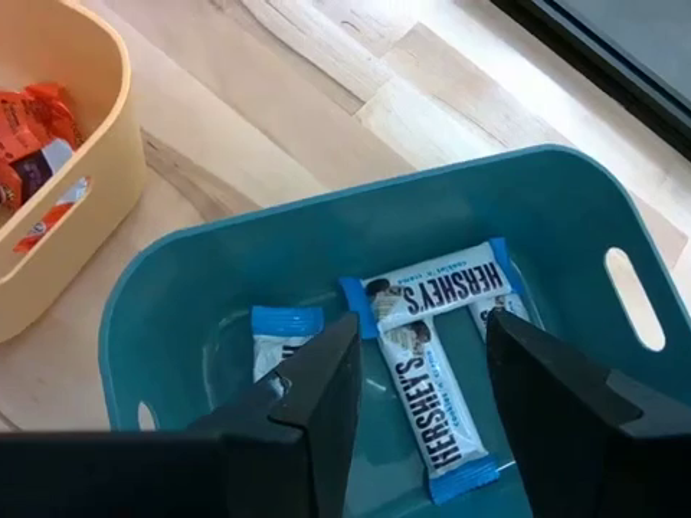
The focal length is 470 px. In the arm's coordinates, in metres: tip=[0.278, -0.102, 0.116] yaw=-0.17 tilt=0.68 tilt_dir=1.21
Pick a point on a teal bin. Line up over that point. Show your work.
Teal bin: pixel (315, 248)
Where the gripper would land: (374, 371)
Offset right in the picture ~ -0.029 m
Offset up in the picture ~ 0.047 m
Picture right, in the arm's axes = (cos(yaw), sin(yaw)) = (cos(-0.17), sin(-0.17)) = (0.986, -0.169)
Picture up, in the arm's axes = (-sin(yaw), cos(yaw)) = (0.169, 0.986)
Move = offset right * picture right + offset up * picture up = -0.029 * (0.986, -0.169) + 0.047 * (0.169, 0.986) = (-0.021, 0.051) m
Target = tip + move = (0.278, -0.102) + (-0.021, 0.051) = (0.257, -0.051) m
Distance to move = sqrt((-0.021)**2 + 0.051**2) = 0.055 m
Lined up to begin with (within 0.02 m)? 0.055 >= 0.02, so no
